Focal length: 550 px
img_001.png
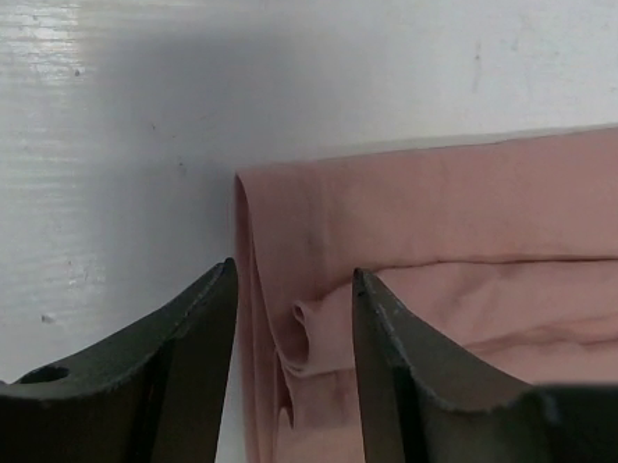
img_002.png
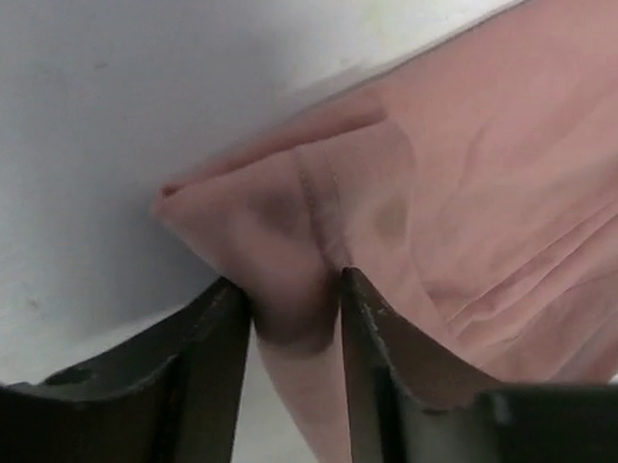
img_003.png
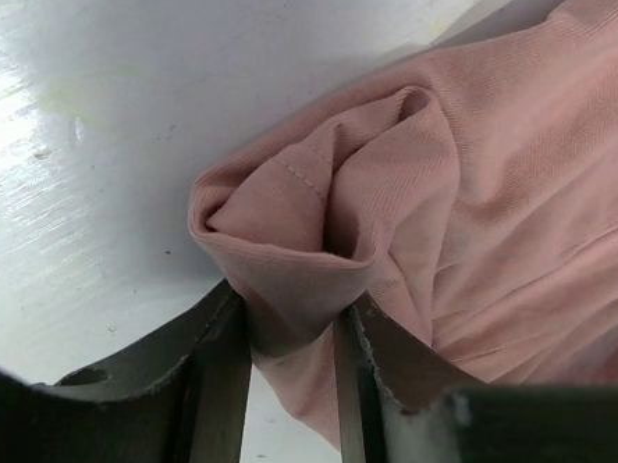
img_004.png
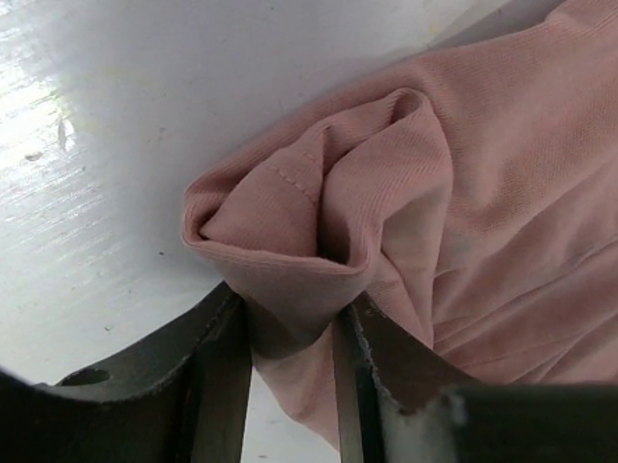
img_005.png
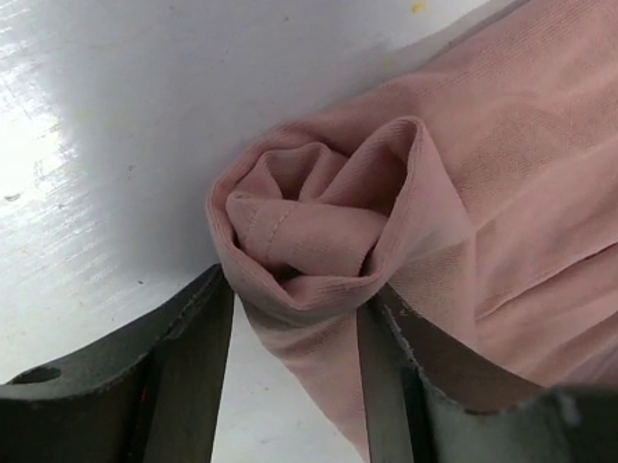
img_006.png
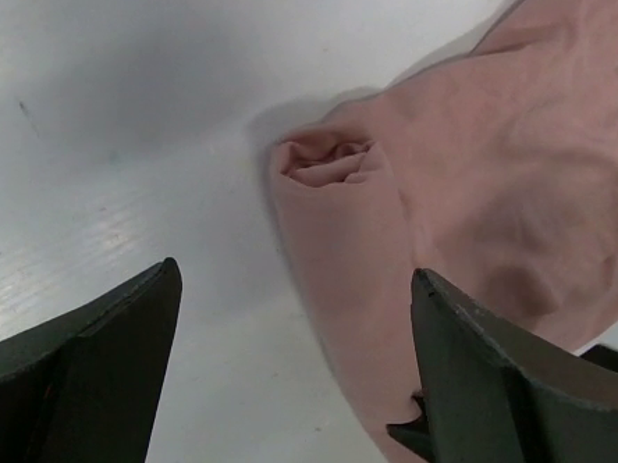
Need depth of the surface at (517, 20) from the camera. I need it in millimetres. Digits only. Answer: 273
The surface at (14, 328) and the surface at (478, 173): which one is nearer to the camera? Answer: surface at (14, 328)
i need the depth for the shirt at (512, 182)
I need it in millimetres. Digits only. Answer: 308
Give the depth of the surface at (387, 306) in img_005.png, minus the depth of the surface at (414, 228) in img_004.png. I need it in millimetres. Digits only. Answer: -32
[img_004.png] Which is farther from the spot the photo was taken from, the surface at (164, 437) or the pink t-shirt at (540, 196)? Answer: pink t-shirt at (540, 196)
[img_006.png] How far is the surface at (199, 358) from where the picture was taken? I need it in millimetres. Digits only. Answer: 265
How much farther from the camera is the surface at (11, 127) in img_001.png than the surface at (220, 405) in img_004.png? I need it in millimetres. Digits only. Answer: 62
